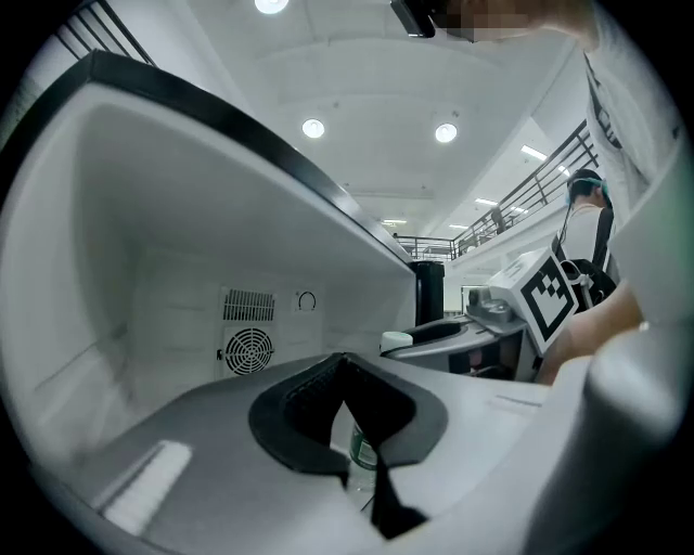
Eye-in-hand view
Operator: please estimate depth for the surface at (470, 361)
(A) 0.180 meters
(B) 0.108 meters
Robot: (B)
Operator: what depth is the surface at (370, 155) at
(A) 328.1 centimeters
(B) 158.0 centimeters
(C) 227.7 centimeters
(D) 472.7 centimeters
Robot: (D)
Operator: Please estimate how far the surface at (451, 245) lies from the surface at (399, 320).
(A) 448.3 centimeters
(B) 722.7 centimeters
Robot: (B)
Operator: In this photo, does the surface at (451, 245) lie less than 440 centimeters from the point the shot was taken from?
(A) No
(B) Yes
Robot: (A)
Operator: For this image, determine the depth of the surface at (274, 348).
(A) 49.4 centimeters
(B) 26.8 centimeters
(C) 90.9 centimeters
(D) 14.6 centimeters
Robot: (B)
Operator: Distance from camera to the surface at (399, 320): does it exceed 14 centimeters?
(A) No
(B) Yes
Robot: (B)
